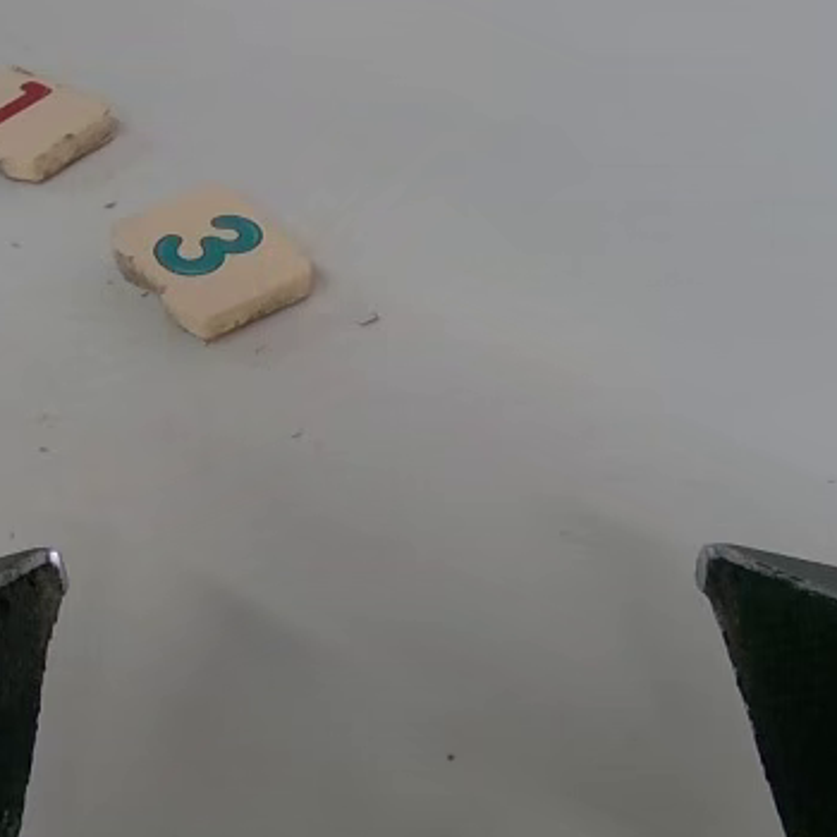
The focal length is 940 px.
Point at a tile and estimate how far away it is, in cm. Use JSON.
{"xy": [204, 249], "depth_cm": 17.4}
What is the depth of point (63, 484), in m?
0.144
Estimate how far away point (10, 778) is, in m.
0.084
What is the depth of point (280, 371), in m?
0.158
